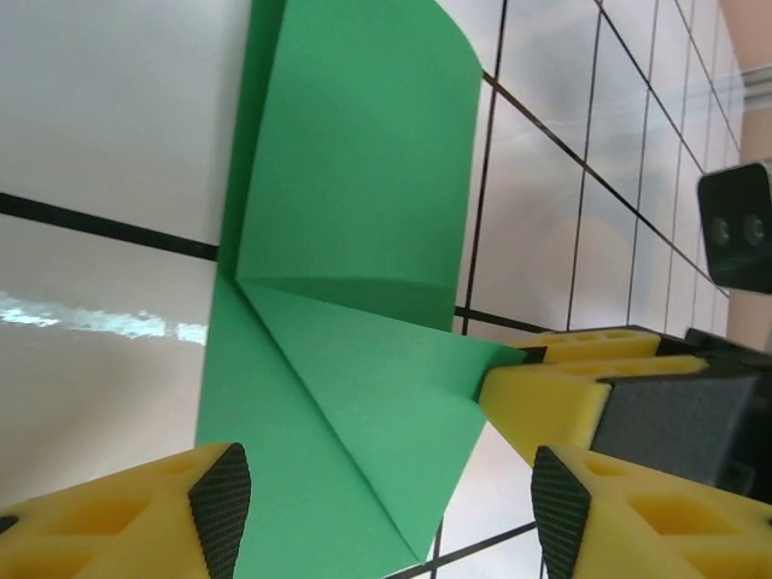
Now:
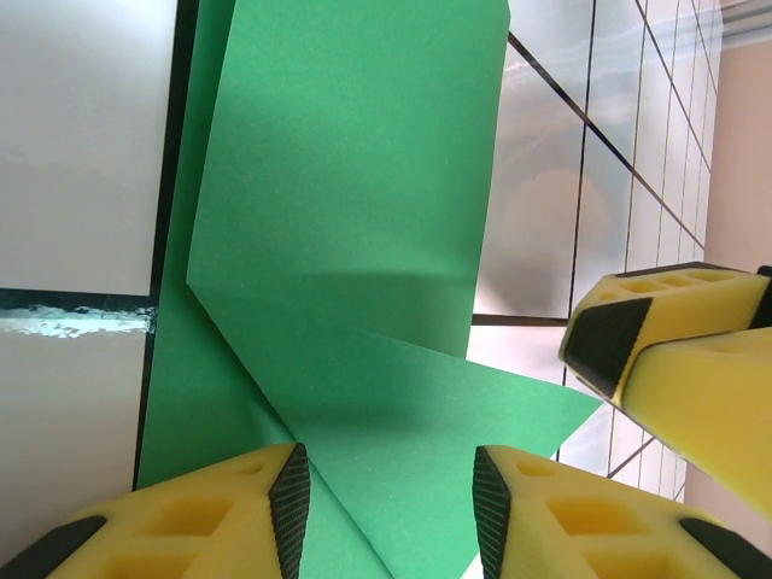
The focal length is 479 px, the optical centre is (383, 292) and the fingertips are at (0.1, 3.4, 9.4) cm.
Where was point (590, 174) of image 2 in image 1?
[606, 219]
